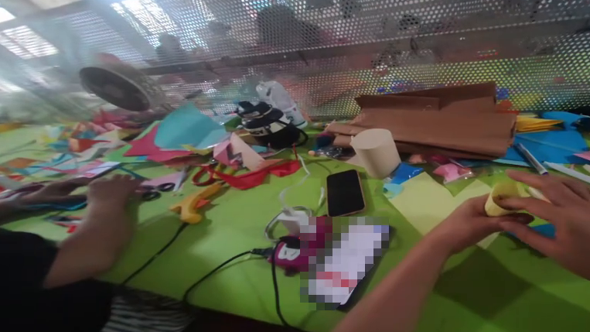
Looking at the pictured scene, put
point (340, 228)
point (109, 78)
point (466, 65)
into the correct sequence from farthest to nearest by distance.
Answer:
point (109, 78) > point (466, 65) > point (340, 228)

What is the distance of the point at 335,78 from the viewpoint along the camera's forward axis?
45.01 inches

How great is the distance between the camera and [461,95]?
1.633 feet

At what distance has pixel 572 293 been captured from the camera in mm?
207

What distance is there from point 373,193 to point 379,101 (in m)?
0.36

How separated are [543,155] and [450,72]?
0.64 meters

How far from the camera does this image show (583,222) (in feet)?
0.49

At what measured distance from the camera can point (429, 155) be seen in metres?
0.47

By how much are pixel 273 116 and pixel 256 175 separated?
0.678 feet

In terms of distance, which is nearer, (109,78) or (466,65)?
(466,65)

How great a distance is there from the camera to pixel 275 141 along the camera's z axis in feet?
2.68

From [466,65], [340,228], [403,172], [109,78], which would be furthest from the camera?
[109,78]

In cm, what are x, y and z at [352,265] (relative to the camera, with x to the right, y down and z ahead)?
(9.2, 21.8, 42.3)

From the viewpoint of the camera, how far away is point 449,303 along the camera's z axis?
0.895 ft

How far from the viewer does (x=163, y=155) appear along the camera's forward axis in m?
0.94

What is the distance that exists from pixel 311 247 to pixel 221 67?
70.8 centimetres

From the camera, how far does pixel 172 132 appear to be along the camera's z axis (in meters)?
1.01

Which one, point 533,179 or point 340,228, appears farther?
point 340,228

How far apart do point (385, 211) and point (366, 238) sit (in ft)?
0.22

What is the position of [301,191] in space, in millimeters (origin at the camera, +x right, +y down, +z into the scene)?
(15, 72, 584)

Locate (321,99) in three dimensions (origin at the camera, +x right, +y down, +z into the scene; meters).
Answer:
(0.090, -0.336, 0.964)

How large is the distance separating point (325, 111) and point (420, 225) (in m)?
0.62
